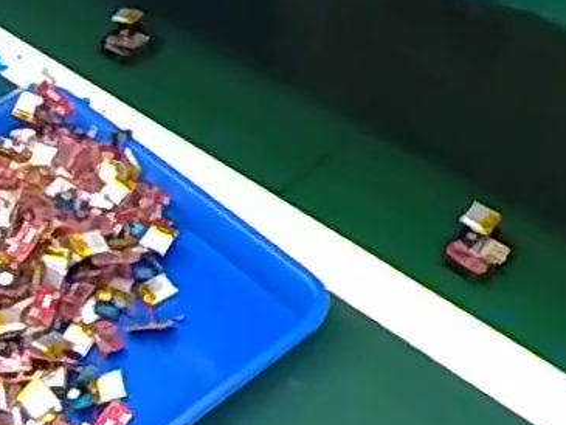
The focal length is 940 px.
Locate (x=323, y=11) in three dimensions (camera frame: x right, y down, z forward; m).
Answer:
(0.045, -0.224, 1.081)

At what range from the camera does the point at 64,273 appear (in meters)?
0.600

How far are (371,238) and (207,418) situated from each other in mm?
757

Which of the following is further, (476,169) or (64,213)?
(476,169)

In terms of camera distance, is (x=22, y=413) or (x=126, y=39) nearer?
(x=22, y=413)

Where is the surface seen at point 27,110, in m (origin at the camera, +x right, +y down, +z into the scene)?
(-0.188, -0.074, 0.699)

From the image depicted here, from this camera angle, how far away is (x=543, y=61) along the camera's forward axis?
119.5 centimetres

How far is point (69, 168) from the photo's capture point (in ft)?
2.201

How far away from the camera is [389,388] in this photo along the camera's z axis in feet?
1.872

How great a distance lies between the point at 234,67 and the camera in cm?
104.3

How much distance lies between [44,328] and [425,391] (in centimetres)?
23.9

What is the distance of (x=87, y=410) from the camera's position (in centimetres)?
53.9

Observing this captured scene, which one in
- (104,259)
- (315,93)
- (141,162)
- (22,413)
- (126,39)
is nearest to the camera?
(22,413)

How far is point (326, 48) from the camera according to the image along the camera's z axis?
3.663ft

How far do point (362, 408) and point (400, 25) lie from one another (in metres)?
0.675

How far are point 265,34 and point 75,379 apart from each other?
1.949ft

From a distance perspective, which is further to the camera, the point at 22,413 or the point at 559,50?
the point at 559,50

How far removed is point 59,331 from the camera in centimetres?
57.5

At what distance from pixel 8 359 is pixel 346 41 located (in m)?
0.673

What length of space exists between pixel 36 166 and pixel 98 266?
113 mm

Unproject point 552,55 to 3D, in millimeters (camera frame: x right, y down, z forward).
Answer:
(333, -193, 1191)

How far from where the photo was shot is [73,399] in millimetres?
544

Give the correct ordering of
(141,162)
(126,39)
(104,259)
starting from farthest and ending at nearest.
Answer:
1. (126,39)
2. (141,162)
3. (104,259)
